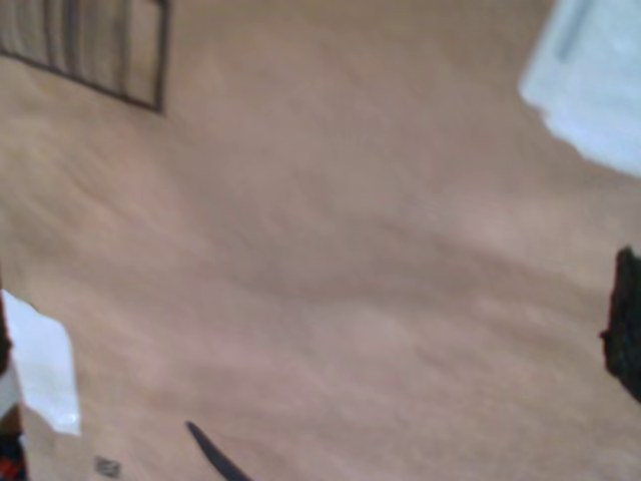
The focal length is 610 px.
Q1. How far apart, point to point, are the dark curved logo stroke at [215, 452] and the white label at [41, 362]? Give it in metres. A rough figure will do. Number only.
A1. 0.13

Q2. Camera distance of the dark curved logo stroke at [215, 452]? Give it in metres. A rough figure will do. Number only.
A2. 0.37

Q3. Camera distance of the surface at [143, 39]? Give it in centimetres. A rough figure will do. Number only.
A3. 24

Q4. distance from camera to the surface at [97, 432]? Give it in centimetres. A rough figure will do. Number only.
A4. 41

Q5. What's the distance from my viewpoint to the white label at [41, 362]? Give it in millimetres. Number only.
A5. 396

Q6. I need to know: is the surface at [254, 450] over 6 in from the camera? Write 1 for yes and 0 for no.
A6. 1

